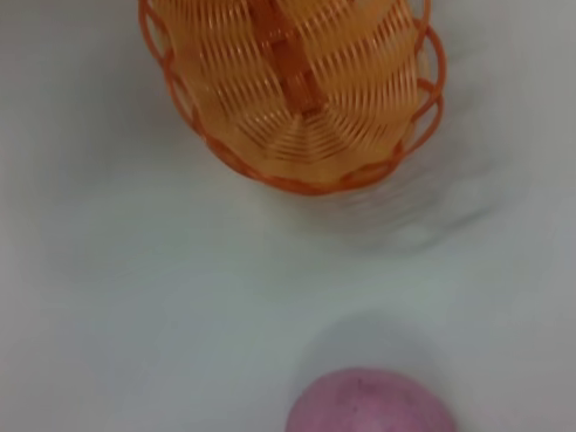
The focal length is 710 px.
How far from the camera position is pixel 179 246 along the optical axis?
1.052 ft

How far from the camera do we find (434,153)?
0.340 metres

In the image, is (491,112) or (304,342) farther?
(491,112)

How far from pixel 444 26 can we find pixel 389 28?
0.045 m

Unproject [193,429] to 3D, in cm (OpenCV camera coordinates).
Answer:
(-3.9, 8.9, 29.3)

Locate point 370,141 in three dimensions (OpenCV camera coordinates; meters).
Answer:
(0.037, -0.034, 0.321)

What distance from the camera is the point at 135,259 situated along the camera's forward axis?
1.044ft

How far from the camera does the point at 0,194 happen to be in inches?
12.91

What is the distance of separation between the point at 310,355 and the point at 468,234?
0.300 ft

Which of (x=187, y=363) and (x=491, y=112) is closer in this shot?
(x=187, y=363)

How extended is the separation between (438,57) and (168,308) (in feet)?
0.585

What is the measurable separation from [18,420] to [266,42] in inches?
8.13

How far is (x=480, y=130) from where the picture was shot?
13.56 inches

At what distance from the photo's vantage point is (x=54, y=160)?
0.334m

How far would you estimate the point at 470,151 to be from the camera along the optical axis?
340 mm

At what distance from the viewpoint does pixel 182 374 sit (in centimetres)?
30.1

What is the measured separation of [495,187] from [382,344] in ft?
0.305

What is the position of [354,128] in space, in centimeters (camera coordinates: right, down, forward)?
(3.1, -4.1, 33.0)

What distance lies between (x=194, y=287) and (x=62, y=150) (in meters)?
0.094

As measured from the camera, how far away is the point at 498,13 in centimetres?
36.8
